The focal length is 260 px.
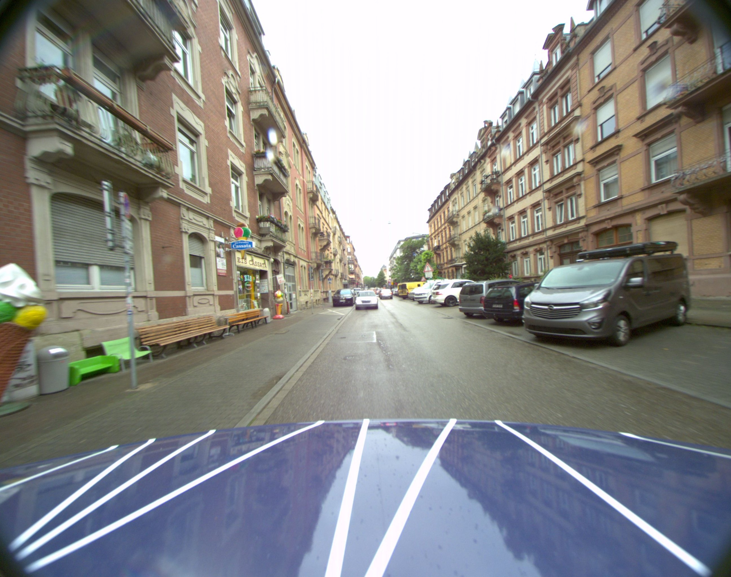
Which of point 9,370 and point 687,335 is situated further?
point 687,335

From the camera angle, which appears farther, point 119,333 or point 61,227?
point 119,333

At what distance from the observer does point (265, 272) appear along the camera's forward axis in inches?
556

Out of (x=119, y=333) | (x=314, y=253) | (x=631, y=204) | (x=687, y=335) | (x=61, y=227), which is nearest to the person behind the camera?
(x=61, y=227)

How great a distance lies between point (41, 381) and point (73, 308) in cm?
153

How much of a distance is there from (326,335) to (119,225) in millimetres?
6400

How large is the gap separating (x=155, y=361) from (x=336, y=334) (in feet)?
17.3

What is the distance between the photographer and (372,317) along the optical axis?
14579mm

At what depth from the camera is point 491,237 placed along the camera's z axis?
96.4 feet

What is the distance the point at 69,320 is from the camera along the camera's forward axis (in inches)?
193

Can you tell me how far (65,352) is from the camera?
4737 mm

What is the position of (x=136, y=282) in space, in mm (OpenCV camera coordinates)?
(-5780, -228, 6445)

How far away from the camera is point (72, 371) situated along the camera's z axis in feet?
15.7

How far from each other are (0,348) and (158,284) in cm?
390

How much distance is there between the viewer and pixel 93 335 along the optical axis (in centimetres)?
527

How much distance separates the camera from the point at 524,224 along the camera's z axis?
23720 millimetres

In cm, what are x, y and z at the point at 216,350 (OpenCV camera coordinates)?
(-445, 174, 758)

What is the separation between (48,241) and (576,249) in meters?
26.4

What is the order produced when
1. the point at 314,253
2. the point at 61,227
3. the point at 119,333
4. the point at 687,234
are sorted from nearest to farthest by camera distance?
the point at 61,227 → the point at 119,333 → the point at 687,234 → the point at 314,253

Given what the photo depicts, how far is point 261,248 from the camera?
45.1 ft

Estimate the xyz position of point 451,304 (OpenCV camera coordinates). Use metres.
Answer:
(5.81, 0.94, 17.62)

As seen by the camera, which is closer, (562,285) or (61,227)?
(61,227)

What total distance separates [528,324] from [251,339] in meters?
8.64
